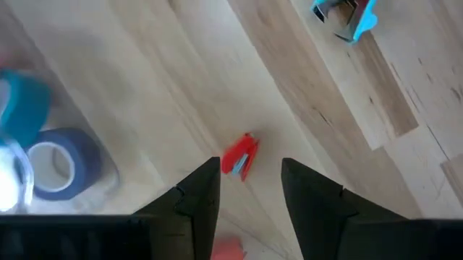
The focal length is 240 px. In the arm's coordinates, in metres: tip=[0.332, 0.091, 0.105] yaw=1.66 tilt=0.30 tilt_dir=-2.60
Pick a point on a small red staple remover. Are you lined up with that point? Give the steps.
Small red staple remover: at (239, 154)
Spot straight below the gripper: (260, 145)
Gap right in the image ≈ -0.017 m
Gap up in the image ≈ -0.007 m
Image right, in the arm's axes = (cos(yaw), sin(yaw)) = (cos(1.66), sin(1.66)) = (-0.089, 0.996)
Image up, in the arm's axes = (-sin(yaw), cos(yaw)) = (-0.996, -0.089)
Move = gap right · image right + gap up · image up = -0.017 · (-0.089, 0.996) + (-0.007) · (-0.996, -0.089) = (0.008, -0.016) m
New position = tip + move = (0.332, 0.091) + (0.008, -0.016) = (0.340, 0.075) m
Distance to move = √(0.008² + (-0.016)²) = 0.018 m
Lined up (within 0.02 m)? 0.018 < 0.02, so yes
